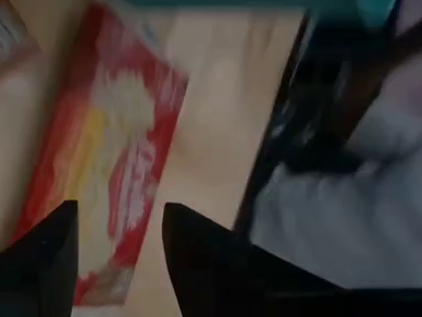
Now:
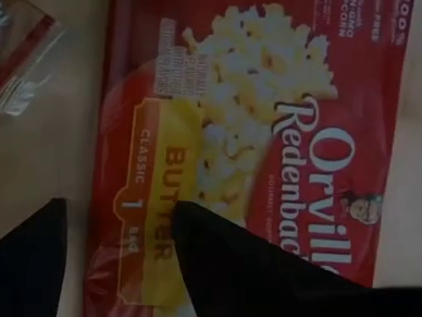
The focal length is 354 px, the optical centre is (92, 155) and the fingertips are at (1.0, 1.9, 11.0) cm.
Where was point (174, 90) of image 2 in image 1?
[97, 101]
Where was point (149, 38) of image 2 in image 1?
[92, 69]
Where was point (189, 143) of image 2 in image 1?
[96, 135]
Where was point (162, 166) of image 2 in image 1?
[84, 143]
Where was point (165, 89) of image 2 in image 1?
[95, 99]
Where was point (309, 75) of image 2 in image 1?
[146, 114]
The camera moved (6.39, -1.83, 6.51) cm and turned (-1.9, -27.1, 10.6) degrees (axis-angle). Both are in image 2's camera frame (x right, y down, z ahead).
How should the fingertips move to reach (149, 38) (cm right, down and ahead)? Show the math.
In image 1: (92, 69)
Lens distortion: small
With the camera's turn undone = (92, 69) rotated by (1.9, 27.1, -10.6) degrees = (253, 31)
Disparity in x = 253 - 149 = 104 px
Pixels from centre = 253 - 92 = 161 px
Depth = (focal length · move right - pixels from centre · move ahead) / disparity = (354 · 6.39 - 161 · 6.51) / 104 = (2262.06 - 1048.11) / 104 = 1213.95 / 104 = 11.7 cm
Right of the camera = (x - centre x) · depth / focal length = (149 - 92) · 11.7 / 354 = 1.9 cm
Down from the camera = (y - centre y) · depth / focal length = (38 - 155) · 11.7 / 354 = -3.9 cm
Offset = (right, down, depth) - fingertips = (1.9, -3.9, 11.7) - (1.0, 1.9, 11.0) = (0.9, -5.8, 0.7) cm
Between the fingers? no
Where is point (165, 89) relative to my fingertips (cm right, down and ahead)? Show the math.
In image 1: (95, 99)
Lens distortion: small
With the camera's turn undone = (95, 99) rotated by (1.9, 27.1, -10.6) degrees = (263, 63)
Disparity in x = 263 - 165 = 98 px
Pixels from centre = 263 - 92 = 171 px
Depth = (focal length · move right - pixels from centre · move ahead) / disparity = (354 · 6.39 - 171 · 6.51) / 98 = (2262.06 - 1113.21) / 98 = 1148.85 / 98 = 11.7 cm
Right of the camera = (x - centre x) · depth / focal length = (165 - 92) · 11.7 / 354 = 2.4 cm
Down from the camera = (y - centre y) · depth / focal length = (89 - 155) · 11.7 / 354 = -2.2 cm
Offset = (right, down, depth) - fingertips = (2.4, -2.2, 11.7) - (1.0, 1.9, 11.0) = (1.4, -4.1, 0.7) cm
Between the fingers? no
